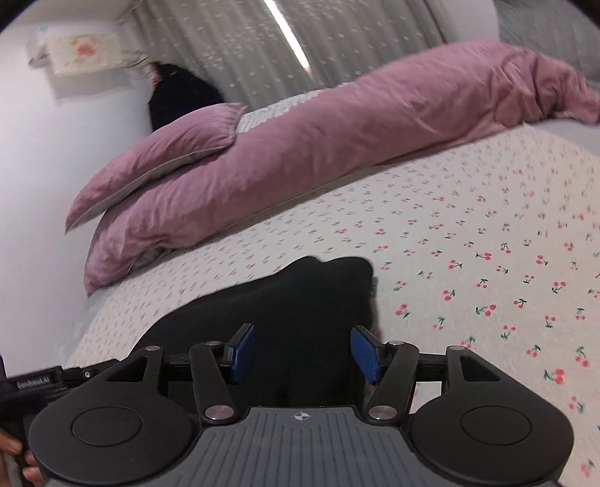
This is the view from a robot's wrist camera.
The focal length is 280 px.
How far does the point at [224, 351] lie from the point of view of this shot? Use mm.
94 millimeters
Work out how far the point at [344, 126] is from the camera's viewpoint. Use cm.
50.7 centimeters
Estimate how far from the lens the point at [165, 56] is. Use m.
1.762 meters
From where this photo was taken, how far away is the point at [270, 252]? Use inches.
18.0 inches
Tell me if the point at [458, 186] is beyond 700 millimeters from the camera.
no
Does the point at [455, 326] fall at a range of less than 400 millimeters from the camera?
yes
